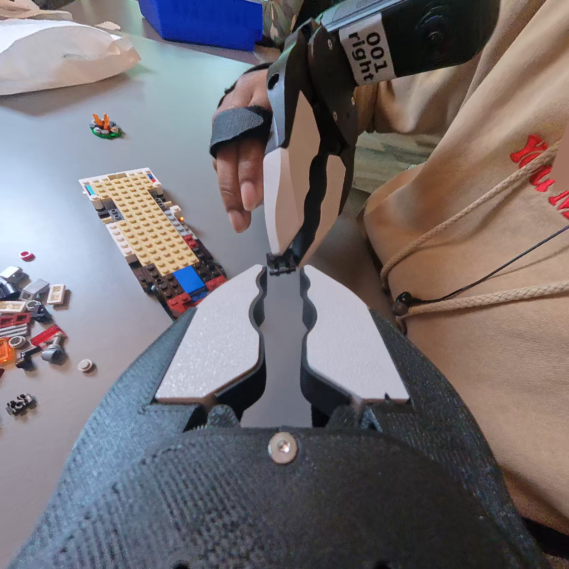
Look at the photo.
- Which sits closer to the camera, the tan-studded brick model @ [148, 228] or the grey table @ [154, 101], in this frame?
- the tan-studded brick model
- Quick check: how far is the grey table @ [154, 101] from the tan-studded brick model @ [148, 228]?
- 29.5 centimetres
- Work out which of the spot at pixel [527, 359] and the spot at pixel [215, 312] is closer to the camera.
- the spot at pixel [215, 312]
